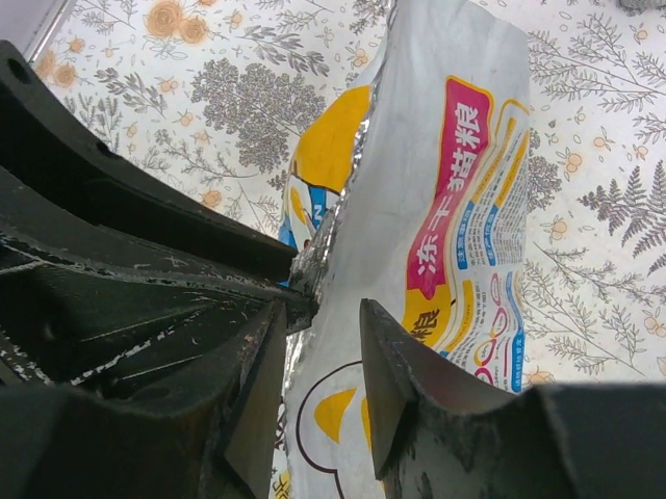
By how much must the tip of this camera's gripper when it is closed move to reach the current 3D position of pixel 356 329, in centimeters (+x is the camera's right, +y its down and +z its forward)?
(1.3, 1.1, 2.8)

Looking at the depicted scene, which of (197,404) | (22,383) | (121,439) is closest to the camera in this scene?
(121,439)

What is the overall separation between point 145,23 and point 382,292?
483 millimetres

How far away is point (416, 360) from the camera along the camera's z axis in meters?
0.092

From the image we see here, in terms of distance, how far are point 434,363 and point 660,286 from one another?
0.377 m

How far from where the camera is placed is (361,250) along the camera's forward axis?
16.5cm

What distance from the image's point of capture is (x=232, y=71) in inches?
18.63

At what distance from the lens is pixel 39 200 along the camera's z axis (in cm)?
11.2

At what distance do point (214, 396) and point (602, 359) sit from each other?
40.1 centimetres

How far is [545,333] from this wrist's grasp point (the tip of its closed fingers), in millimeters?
310

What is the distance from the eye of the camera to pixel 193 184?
1.563 feet

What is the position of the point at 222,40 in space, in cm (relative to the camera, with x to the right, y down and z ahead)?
(-11.8, -22.4, 47.9)

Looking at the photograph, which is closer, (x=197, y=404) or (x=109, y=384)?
(x=197, y=404)

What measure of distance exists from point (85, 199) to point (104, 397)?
0.205 ft

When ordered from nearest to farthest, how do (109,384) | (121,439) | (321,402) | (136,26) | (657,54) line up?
(121,439) < (109,384) < (321,402) < (657,54) < (136,26)

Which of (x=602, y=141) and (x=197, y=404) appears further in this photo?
(x=602, y=141)

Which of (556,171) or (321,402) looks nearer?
(321,402)

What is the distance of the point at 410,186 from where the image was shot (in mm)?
170

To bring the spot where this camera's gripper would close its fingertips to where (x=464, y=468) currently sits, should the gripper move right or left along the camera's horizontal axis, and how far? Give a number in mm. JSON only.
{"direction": "right", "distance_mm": 18}

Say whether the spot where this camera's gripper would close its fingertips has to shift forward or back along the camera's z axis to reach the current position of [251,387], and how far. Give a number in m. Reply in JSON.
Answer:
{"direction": "back", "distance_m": 0.065}

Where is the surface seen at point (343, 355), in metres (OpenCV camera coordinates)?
(0.004, 0.042, 0.177)

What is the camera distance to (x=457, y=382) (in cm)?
8.0

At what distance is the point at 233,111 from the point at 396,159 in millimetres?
351

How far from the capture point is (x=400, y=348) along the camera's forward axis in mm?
99

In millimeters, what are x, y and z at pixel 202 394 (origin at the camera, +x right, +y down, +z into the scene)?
(-21, 24, 73)

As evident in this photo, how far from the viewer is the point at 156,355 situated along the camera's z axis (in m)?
0.146
